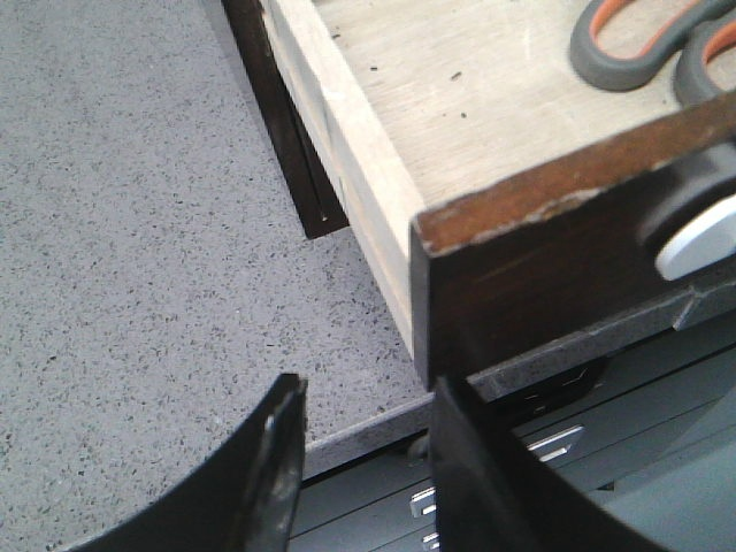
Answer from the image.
Measured from the camera, the point at (163, 524) is 2.5 inches away.
The point at (703, 78) lies at roughly 7.4 inches from the camera.
Ranking the point at (253, 322) and the point at (650, 285) by depth, the farther comes out as the point at (253, 322).
The point at (346, 288) appears at a camera distance of 12.1 inches.
The point at (120, 328) is at a depth of 12.2 inches.
The distance between the lens and the point at (346, 336) is 11.5 inches.
